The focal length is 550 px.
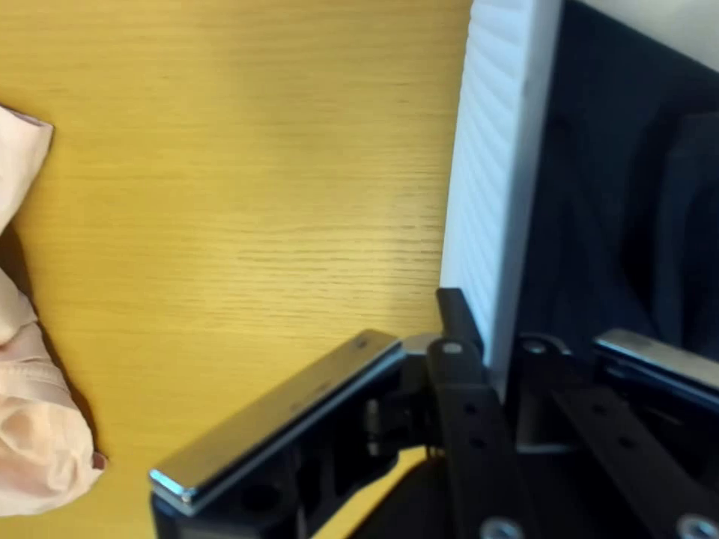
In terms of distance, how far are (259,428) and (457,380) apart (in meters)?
0.039

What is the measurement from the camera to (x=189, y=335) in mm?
369

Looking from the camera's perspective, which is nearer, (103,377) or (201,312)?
(201,312)

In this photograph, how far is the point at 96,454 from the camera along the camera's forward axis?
0.440 metres

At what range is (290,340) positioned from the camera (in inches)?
14.10

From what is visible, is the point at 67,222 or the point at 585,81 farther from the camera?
the point at 67,222

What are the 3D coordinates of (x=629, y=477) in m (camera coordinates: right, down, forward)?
(0.039, 0.030, 0.079)

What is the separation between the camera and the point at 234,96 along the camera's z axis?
0.285 m

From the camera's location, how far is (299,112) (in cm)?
28.3

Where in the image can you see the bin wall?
(496, 158)

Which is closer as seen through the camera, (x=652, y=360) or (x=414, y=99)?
(x=652, y=360)

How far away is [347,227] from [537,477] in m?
0.232

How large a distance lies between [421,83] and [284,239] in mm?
118

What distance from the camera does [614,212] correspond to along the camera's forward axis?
0.877ft

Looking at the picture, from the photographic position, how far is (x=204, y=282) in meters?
0.346

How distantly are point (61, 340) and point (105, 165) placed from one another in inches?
5.79

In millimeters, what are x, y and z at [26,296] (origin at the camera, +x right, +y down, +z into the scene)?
(-222, 18, 373)

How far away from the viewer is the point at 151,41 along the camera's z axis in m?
0.278
